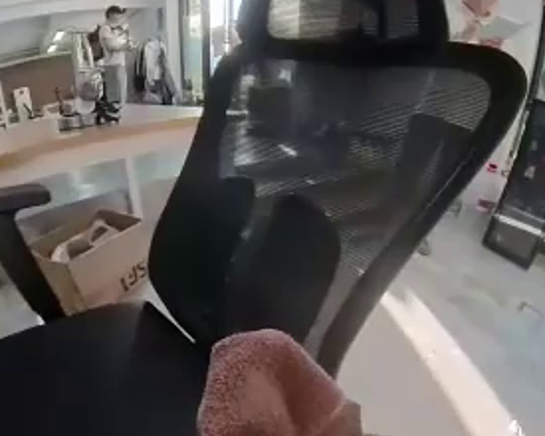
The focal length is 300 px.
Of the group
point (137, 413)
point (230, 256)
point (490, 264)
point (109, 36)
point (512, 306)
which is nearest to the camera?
point (137, 413)

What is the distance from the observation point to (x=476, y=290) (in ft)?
5.087

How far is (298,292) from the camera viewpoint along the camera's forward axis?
1.297 feet

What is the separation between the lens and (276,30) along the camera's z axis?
52.1 cm

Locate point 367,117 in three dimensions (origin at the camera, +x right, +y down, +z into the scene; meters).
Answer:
(0.127, -0.137, 0.408)

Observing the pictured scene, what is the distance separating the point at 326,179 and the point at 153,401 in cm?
40.3

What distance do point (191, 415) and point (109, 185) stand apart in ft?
4.993

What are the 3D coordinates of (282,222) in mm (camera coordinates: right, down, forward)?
(15, 7, 445)

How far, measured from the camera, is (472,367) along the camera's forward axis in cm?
99.5

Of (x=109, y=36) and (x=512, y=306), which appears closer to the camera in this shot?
(x=512, y=306)

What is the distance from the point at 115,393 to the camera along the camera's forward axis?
0.350m

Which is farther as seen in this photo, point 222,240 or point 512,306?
point 512,306

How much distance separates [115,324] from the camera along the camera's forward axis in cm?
48.4

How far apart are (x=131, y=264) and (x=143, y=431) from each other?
1042 mm

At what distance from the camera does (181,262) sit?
0.553 meters

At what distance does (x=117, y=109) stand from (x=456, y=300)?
170.0cm

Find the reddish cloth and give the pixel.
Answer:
[250, 399]

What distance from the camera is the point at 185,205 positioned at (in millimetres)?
582
